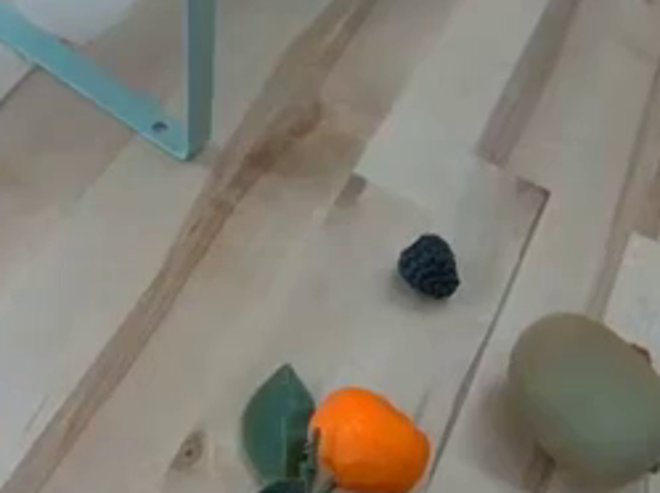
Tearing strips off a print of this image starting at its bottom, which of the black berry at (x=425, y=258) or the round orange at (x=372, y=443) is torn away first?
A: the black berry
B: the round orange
B
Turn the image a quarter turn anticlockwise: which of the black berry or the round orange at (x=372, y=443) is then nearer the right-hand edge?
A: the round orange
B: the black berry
A
